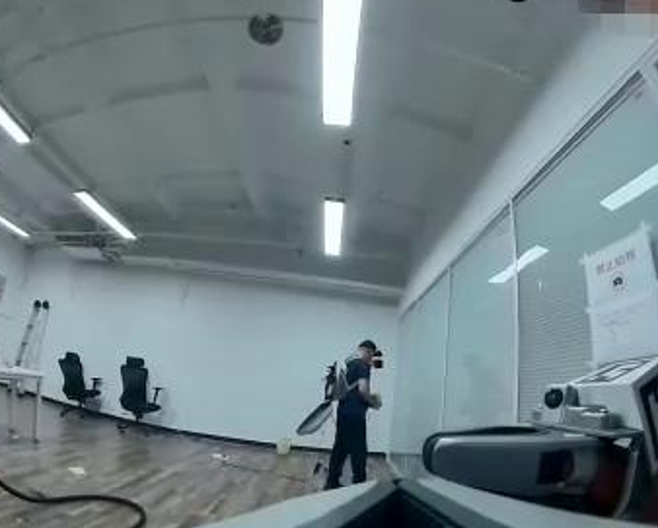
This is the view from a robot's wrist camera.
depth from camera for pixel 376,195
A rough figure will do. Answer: Depth: 405 centimeters.
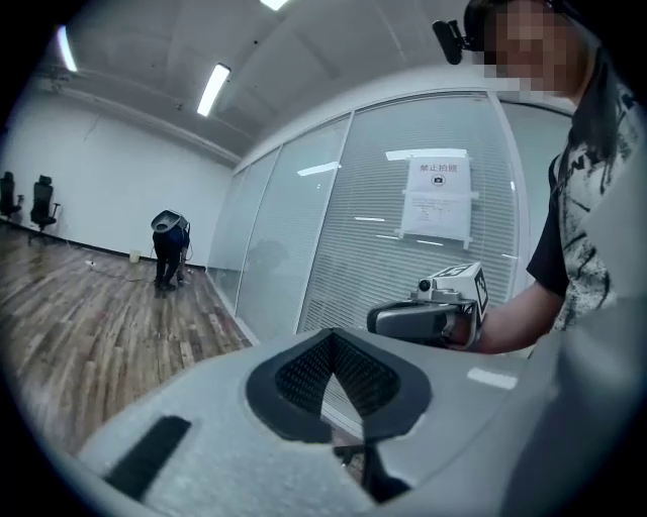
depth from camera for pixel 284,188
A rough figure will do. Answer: Depth: 146 centimeters.
